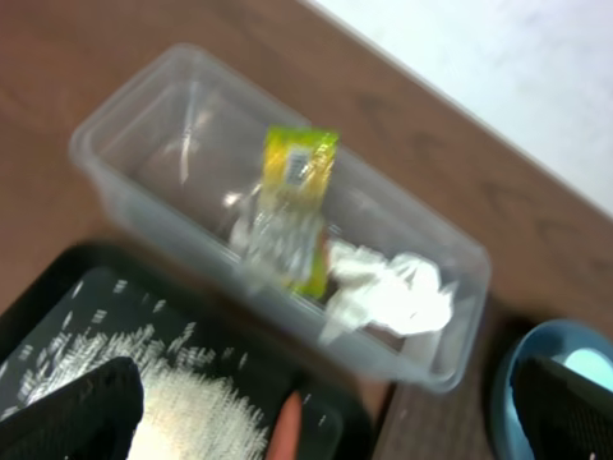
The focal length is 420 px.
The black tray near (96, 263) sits 287mm from the gripper's fingertips.
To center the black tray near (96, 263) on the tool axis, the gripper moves 178mm left and 92mm down.
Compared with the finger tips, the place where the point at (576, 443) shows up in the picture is lower.
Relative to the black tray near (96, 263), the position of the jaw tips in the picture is lower.
